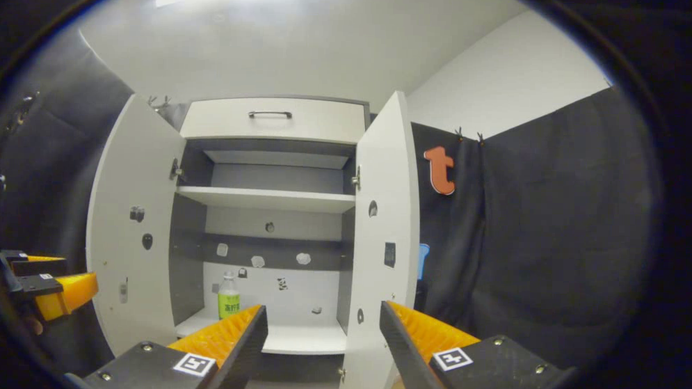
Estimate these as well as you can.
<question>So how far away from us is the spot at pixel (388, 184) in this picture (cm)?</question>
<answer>Around 37.4 cm.</answer>
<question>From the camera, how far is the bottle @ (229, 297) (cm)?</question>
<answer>About 48.6 cm from the camera.</answer>
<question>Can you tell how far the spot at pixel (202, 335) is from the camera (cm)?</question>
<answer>Roughly 7.8 cm.</answer>
